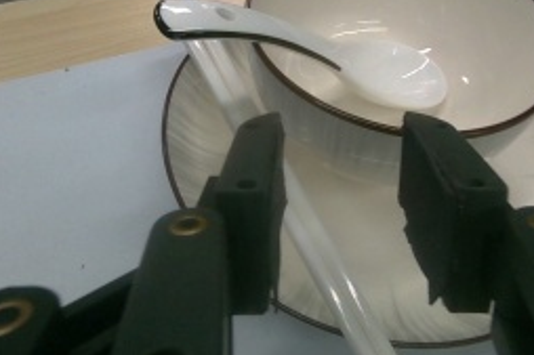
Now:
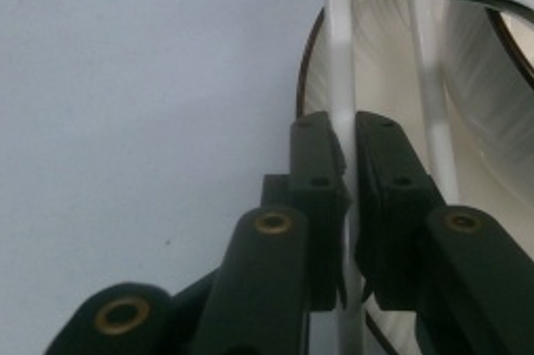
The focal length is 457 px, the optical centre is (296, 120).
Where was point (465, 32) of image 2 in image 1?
[252, 62]
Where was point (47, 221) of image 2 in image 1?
out of view
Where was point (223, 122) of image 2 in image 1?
[120, 172]
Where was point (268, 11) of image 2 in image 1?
[147, 87]
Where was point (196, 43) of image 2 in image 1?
[92, 120]
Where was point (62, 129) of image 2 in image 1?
out of view
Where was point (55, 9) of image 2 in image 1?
out of view
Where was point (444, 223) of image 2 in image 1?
on the gripper
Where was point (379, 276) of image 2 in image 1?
on the gripper
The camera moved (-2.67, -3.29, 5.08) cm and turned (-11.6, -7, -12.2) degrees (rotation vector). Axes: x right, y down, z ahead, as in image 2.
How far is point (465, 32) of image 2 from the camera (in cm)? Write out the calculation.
Same point in image 1: (252, 62)
Lens distortion: small
Corrected for the turn = (252, 62) rotated by (11.6, 7, 12.2) degrees = (331, -37)
Disparity in x = 331 - 465 = -134 px
Pixels from centre = 331 - 296 = 35 px
Depth = (focal length · move right - pixels from centre · move ahead) / disparity = (457 · (-2.67) - 35 · 5.08) / (-134) = (-1220.19 - 177.8) / (-134) = -1397.99 / (-134) = 10.4 cm
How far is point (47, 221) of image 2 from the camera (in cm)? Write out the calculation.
Same point in image 1: out of view, so can't triangulate
Depth ≈ 13.4 cm
